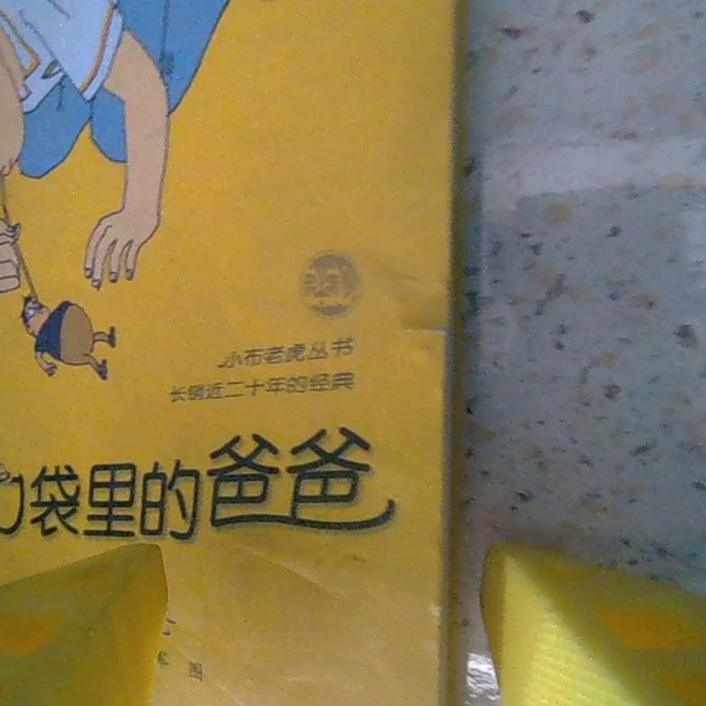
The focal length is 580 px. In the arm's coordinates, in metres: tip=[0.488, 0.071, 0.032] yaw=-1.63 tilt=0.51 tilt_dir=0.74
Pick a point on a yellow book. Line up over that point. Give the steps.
Yellow book: at (156, 227)
Where the gripper would land: (341, 549)
Offset right in the image ≈ -0.036 m
Offset up in the image ≈ 0.058 m
Image right, in the arm's axes = (cos(yaw), sin(yaw)) = (cos(-1.63), sin(-1.63)) = (-0.059, -0.998)
Image up, in the arm's axes = (-sin(yaw), cos(yaw)) = (0.998, -0.059)
Move = offset right × image right + offset up × image up = -0.036 × (-0.059, -0.998) + 0.058 × (0.998, -0.059) = (0.060, 0.033) m
Goal = tip + move = (0.488, 0.071) + (0.060, 0.033) = (0.548, 0.104) m
Distance to move = √(0.060² + 0.033²) = 0.068 m
Lined up already (within 0.02 m)? 0.068 ≥ 0.02, so no
